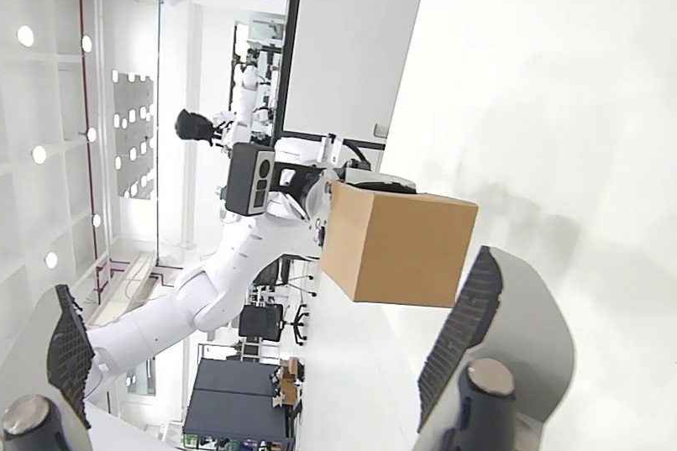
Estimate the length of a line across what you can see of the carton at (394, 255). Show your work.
Actual size ≈ 8.6 cm
Opposite edges: (387, 303), (404, 192)
Size in the image = √((404 - 387)² + (303 - 192)²) = 112 px
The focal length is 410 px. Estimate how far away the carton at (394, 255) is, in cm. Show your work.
Depth = focal length × actual size / size in the image = 410 × 8.6 / 112 = 31.5 cm
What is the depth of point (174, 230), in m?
7.41
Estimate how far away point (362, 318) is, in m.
3.19
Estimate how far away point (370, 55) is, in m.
0.97
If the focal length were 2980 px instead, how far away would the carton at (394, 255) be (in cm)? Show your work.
Depth = focal length × actual size / size in the image = 2980 × 8.6 / 112 = 228.8 cm
